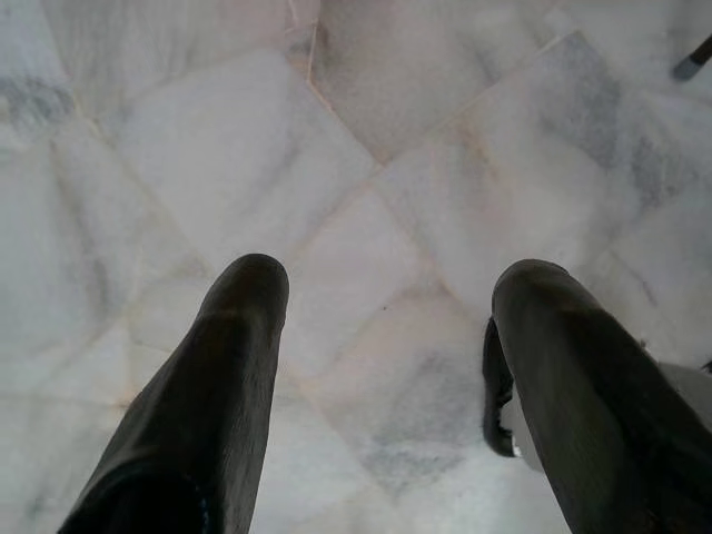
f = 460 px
Estimate the camera's range to the point at x=371, y=247. Answer in cm. Answer in a sentence. -> That's 64.4 centimetres.
Estimate how far from the lens the point at x=586, y=177 is. Answer in cm. Tell me briefly. -> Around 62.4 centimetres.
Does the point at x=312, y=467 lie beyond 100 centimetres of the camera? (Y/N) -> N
What's the distance to the point at x=586, y=180 from the camera position, in cm? Answer in a sentence. -> It's roughly 62.4 centimetres from the lens.
Find the distance between the point at x=450, y=319 and the camera. Answer in cm. Tell me briefly. -> Roughly 62.9 centimetres.
Along the viewing direction, how far away is the point at x=104, y=339, in cm? Answer in a sentence. -> It's about 68.1 centimetres away.
In three-dimensional space, how far apart are the point at x=586, y=177 and the point at x=312, y=467, in cm? Answer in a sentence. -> I get 56.0 centimetres.
